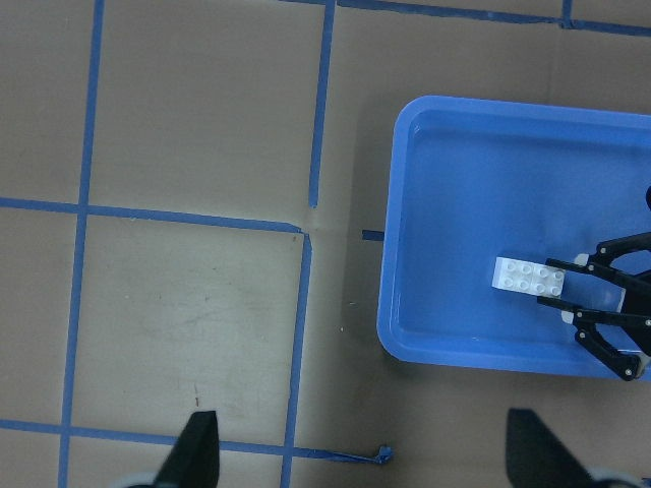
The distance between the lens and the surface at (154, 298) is 50.6 cm.
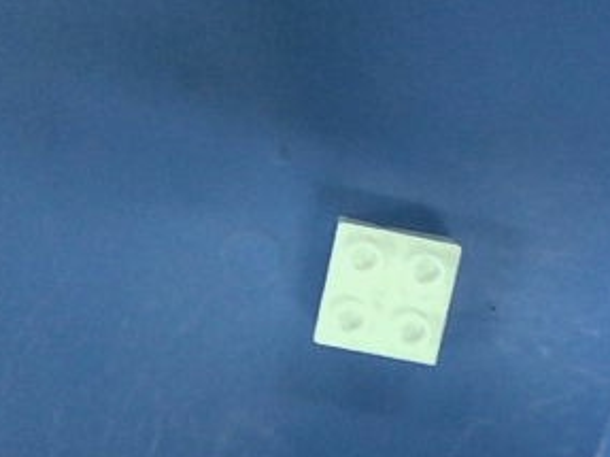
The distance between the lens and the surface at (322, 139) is 26.7 cm.
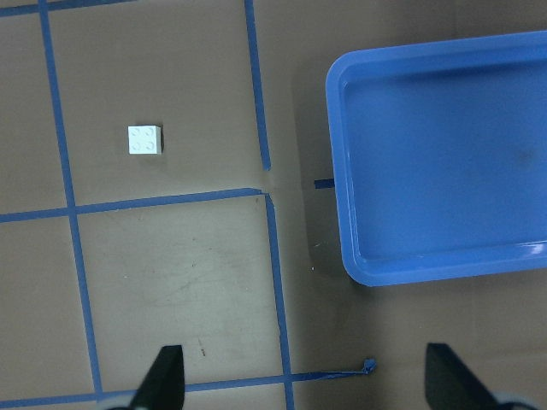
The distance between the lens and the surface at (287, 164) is 47.9 cm.
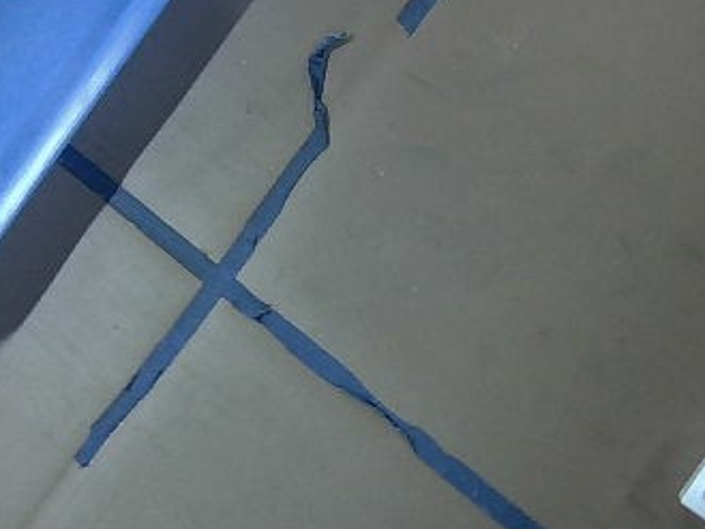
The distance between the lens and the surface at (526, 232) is 39.7 cm.
